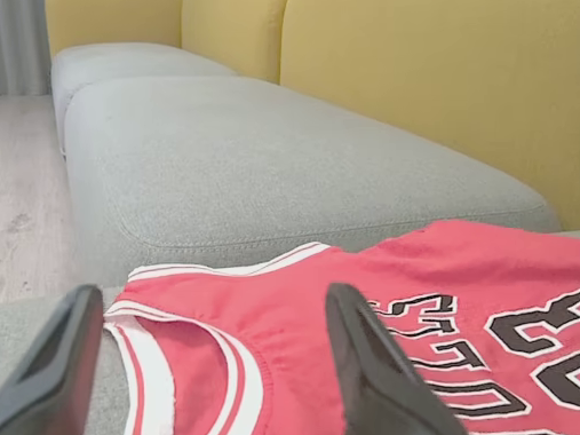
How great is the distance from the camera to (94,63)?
69.61 inches

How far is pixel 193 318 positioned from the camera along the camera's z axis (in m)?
0.314

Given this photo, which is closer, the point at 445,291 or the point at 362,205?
the point at 445,291

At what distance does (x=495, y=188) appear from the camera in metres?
0.729

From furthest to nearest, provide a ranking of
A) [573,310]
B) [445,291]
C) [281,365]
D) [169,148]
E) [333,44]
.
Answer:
[333,44] > [169,148] > [445,291] > [573,310] > [281,365]

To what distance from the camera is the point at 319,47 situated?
1.400m

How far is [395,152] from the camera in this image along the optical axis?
79.5 cm

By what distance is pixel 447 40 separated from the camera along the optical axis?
97.7cm

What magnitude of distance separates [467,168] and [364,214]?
0.217m

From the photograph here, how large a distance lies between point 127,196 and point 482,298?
427 millimetres

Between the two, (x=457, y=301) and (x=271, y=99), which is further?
(x=271, y=99)

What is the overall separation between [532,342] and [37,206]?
148.9 centimetres

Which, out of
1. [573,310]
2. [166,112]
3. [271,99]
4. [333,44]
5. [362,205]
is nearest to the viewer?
[573,310]

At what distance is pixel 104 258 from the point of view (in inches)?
23.51

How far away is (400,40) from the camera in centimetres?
109.7

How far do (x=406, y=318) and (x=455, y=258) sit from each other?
74 millimetres

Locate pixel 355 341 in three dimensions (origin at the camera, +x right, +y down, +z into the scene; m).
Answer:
(0.010, 0.020, 0.091)

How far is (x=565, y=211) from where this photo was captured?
2.549 feet

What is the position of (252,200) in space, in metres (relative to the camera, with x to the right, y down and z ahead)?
(-0.042, -0.018, 0.613)

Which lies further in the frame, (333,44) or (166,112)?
(333,44)

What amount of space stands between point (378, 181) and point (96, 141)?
469 millimetres

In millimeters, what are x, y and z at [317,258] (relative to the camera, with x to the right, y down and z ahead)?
(19, 30, 415)

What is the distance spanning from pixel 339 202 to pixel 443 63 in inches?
18.37
